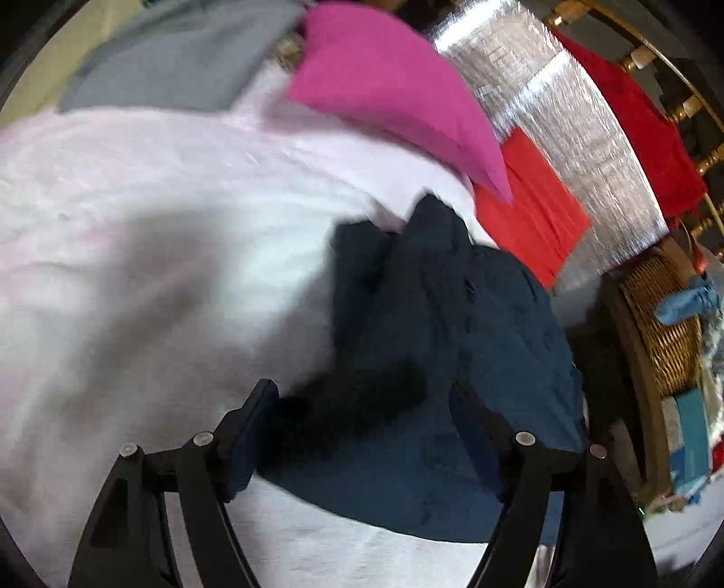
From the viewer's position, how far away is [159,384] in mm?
127

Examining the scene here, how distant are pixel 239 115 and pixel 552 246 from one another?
0.854 m

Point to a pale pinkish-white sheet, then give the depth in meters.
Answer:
[158,226], 0.163 meters

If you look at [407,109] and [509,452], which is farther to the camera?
[407,109]

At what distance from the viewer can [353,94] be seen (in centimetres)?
20.3

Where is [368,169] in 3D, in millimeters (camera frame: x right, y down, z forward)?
(9, -186, 337)

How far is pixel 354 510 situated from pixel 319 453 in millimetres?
45

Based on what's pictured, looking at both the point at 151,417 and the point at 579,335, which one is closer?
the point at 151,417

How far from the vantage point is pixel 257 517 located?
124 mm

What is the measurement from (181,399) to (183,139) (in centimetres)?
25.9

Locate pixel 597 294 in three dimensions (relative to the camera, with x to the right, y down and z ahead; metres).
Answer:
(0.967, -0.061, 0.830)

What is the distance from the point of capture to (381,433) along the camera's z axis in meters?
0.134

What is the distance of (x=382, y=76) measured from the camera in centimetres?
21.0

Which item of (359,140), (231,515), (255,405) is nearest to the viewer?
(255,405)

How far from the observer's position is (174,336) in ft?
0.473

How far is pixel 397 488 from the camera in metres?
0.132

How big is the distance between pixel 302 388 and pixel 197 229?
14.6cm

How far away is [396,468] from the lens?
13.2 centimetres
